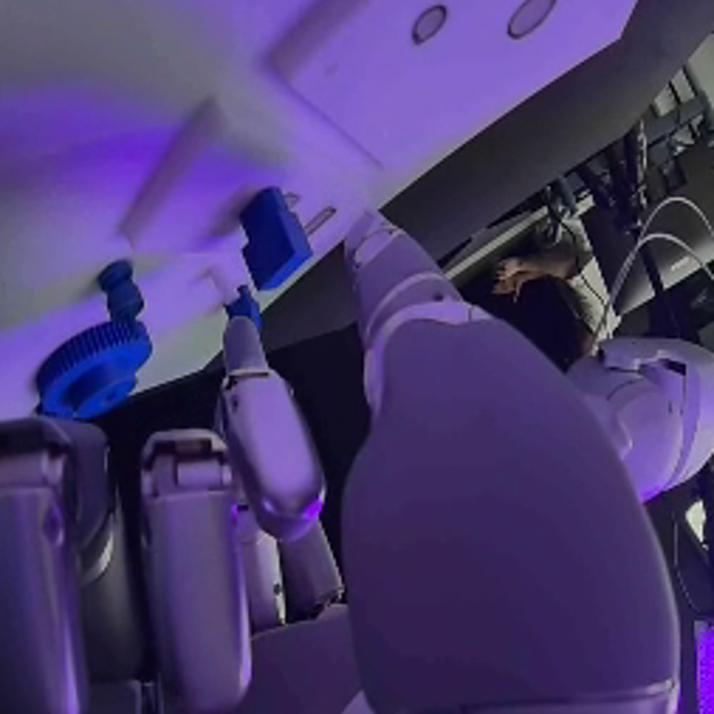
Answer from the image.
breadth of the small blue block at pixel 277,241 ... 2.3 cm.
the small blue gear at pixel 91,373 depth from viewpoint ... 15.4 cm.
